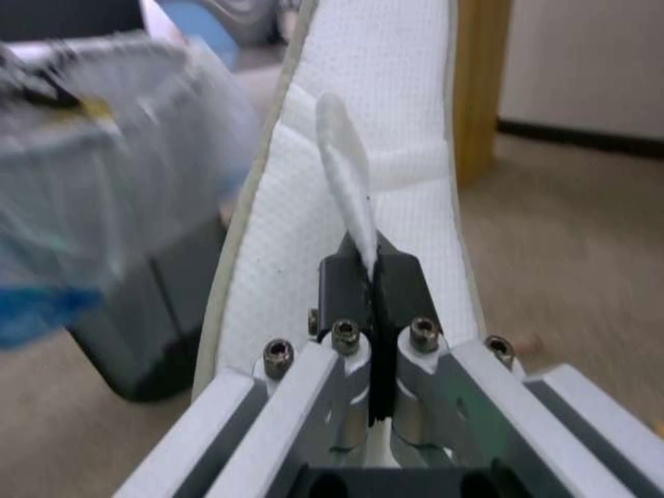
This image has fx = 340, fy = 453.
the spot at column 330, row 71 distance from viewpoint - 8 inches
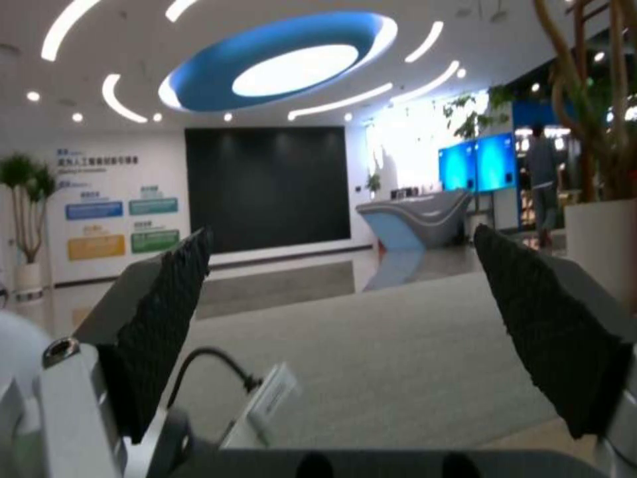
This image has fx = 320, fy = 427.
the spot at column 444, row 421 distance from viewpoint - 38 inches
